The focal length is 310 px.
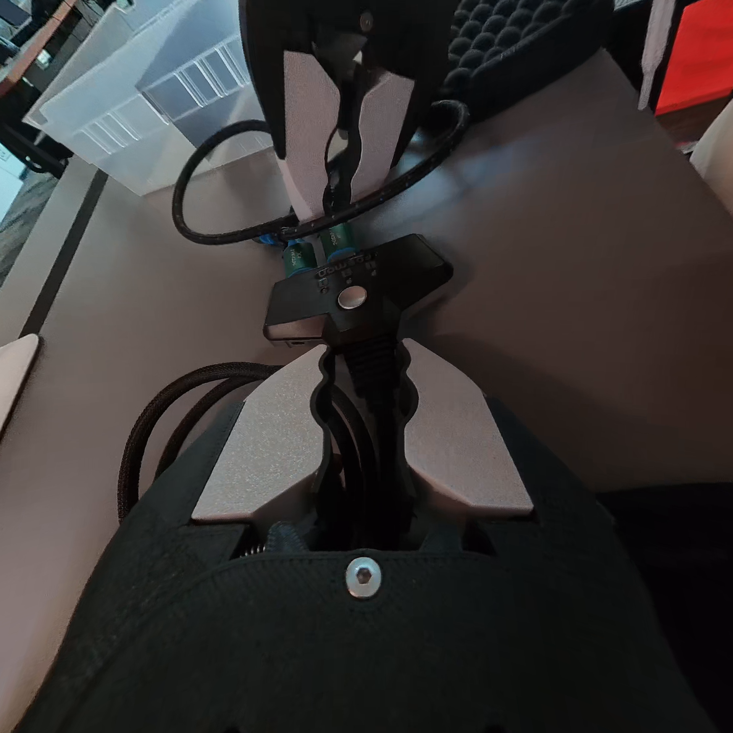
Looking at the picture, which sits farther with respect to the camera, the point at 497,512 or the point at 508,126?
the point at 508,126

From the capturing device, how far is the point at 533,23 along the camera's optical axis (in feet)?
0.603

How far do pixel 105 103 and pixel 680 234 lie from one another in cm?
42.2

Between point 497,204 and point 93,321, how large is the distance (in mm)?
376

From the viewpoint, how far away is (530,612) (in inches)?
1.79

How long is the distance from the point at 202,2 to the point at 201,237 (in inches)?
5.89

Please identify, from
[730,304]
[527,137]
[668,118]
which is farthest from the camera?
[668,118]

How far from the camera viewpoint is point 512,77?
0.599 ft

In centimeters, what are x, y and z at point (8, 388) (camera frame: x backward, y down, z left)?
(-31.9, 2.2, 37.1)

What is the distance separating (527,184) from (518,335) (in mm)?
92

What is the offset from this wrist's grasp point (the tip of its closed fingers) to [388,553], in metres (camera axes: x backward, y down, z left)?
(0.092, 0.041, -0.004)

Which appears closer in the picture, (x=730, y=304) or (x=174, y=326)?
(x=730, y=304)

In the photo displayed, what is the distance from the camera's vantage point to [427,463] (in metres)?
0.073

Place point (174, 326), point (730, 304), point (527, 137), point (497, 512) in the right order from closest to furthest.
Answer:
point (497, 512) → point (730, 304) → point (527, 137) → point (174, 326)

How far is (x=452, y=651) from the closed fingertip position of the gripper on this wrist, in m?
0.113

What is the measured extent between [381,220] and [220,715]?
0.218 meters

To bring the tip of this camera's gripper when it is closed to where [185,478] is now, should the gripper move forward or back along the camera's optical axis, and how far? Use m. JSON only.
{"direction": "back", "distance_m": 0.074}

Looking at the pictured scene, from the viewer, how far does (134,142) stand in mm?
301

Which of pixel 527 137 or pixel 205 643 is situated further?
pixel 527 137

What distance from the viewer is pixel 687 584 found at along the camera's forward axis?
0.080 metres

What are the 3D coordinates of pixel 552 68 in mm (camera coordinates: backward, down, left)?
(-180, -175, -109)

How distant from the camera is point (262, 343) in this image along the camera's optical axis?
20.4 centimetres

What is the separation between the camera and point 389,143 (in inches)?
6.57

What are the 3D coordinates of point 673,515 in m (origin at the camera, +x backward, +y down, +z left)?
(-0.089, 0.043, -0.089)

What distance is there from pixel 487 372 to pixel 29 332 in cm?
50.4

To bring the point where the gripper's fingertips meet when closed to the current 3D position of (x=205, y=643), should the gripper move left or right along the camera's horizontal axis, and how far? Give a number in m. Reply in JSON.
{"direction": "left", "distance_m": 0.022}

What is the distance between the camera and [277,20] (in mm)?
117
